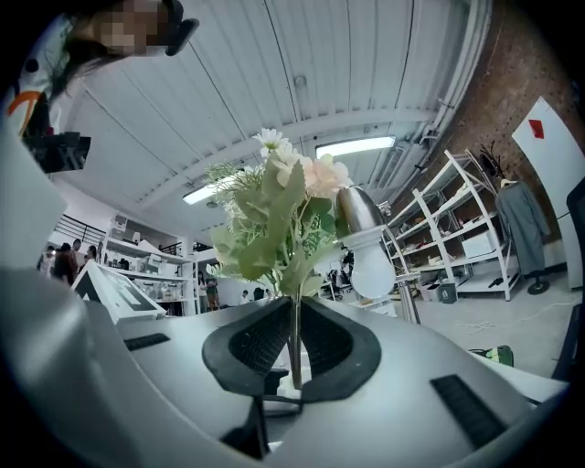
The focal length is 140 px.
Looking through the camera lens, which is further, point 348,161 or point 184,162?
point 348,161

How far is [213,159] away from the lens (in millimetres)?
1638

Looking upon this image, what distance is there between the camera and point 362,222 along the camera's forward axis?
0.427 feet

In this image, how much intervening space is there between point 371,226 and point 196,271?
3.53m

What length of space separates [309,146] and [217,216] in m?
2.62

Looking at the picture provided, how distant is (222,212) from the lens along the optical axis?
119.55 inches

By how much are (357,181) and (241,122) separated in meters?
2.71

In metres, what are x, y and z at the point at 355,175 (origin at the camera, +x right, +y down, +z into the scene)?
(1.339, -1.173, 2.807)

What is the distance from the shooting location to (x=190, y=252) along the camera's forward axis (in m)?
3.06

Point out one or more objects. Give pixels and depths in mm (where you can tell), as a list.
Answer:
- silver lamp [366,232]: 127 mm
- thin stems [295,334]

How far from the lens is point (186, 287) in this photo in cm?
262.7

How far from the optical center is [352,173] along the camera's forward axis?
8.865ft

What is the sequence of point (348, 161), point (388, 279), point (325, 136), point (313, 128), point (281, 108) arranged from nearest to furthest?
point (388, 279) → point (281, 108) → point (313, 128) → point (325, 136) → point (348, 161)

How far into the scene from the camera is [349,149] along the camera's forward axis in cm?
161.5

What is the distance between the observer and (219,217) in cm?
320.6

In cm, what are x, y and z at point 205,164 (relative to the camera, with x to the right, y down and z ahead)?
(-126.1, -90.5, 165.4)

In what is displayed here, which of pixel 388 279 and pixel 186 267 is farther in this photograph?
pixel 186 267

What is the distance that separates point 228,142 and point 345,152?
61.93 inches
